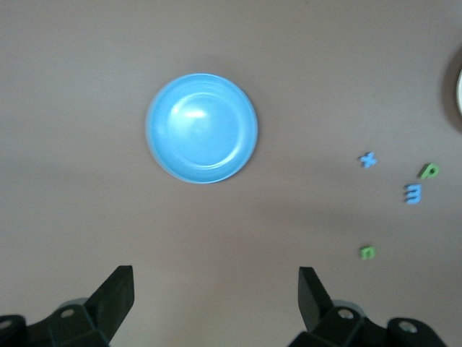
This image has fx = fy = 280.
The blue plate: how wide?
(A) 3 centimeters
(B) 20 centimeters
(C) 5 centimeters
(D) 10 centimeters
(B)

